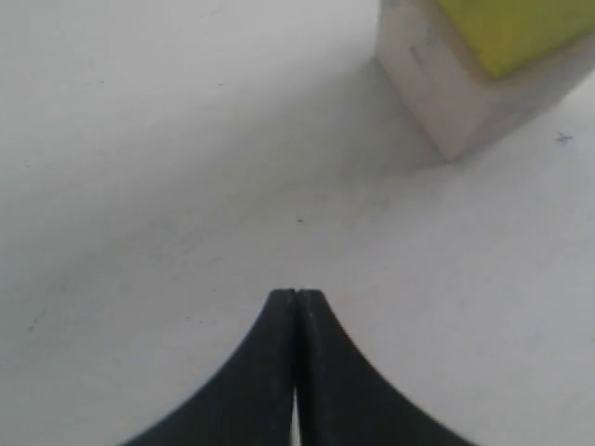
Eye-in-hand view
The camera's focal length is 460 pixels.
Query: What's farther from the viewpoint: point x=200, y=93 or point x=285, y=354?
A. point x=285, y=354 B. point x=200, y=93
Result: B
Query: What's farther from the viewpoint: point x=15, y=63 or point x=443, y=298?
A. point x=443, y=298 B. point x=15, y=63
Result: B
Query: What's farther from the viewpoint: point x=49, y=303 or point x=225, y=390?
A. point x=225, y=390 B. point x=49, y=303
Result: B
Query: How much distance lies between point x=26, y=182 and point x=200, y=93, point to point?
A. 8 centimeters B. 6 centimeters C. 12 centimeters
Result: C
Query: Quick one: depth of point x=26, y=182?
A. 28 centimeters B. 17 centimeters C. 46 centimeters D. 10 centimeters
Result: A
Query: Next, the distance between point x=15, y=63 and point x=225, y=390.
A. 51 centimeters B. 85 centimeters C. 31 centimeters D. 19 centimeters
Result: C
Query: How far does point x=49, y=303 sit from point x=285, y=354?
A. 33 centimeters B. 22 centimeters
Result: B
